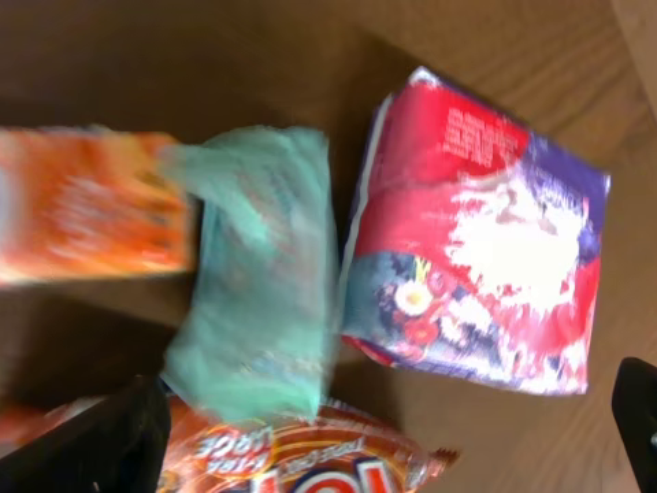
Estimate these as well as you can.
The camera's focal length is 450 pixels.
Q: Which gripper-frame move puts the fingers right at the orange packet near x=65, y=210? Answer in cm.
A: Left 10.7 centimetres; up 2.0 centimetres; forward 6.8 centimetres.
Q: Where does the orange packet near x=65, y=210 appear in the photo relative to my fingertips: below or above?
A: Above.
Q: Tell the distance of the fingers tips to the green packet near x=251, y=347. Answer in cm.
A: About 8.5 centimetres.
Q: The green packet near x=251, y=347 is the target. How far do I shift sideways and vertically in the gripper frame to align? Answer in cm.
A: Left 4.8 centimetres; down 3.2 centimetres.
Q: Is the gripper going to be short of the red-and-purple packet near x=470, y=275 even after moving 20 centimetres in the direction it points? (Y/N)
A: N.
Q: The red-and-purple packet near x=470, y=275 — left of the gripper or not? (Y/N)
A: N.
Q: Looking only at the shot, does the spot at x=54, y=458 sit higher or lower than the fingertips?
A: Lower.
